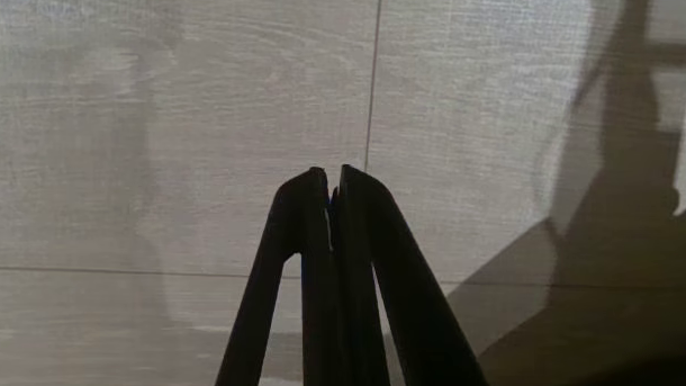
<question>Could you check if the spot at pixel (307, 3) is closer to the camera than 78 cm?</question>
<answer>yes</answer>
<question>How far from the spot at pixel (144, 110) is the spot at pixel (283, 102)?</question>
<answer>about 8.3 cm</answer>
<question>What is the direct line distance between the spot at pixel (41, 113) and the spot at pixel (471, 23)?</question>
<answer>about 25.6 cm</answer>
<question>how far the spot at pixel (307, 3) from the spot at pixel (409, 195)</question>
<answer>about 13.2 cm</answer>
<question>Please report the distance between the lens and the spot at pixel (283, 102).</question>
<answer>about 43.5 cm</answer>
<question>Has the spot at pixel (471, 23) got more than 70 cm of space between it and the camera?</question>
<answer>no</answer>
<question>What's the camera's distance to the spot at pixel (409, 195)?</question>
<answer>about 46.2 cm</answer>
<question>the depth at the spot at pixel (41, 113)?</question>
<answer>about 42.5 cm</answer>
